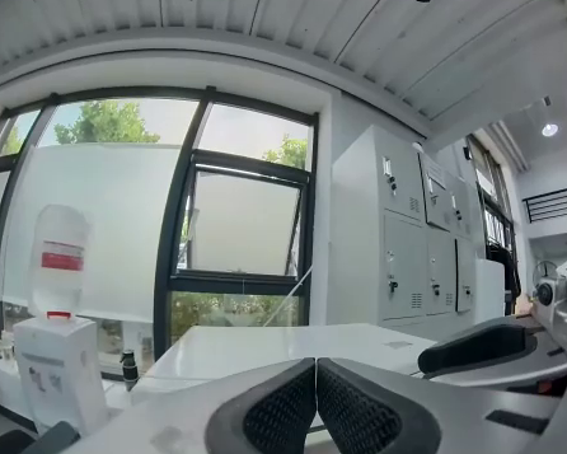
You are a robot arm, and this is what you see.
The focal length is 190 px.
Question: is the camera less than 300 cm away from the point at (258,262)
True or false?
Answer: true

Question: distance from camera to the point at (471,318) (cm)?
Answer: 74 cm

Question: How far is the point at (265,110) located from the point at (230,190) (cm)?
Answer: 78 cm

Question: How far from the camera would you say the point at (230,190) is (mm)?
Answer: 1414 mm

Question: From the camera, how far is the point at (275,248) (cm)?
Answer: 143 cm

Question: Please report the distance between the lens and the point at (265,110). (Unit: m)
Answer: 1.59 m

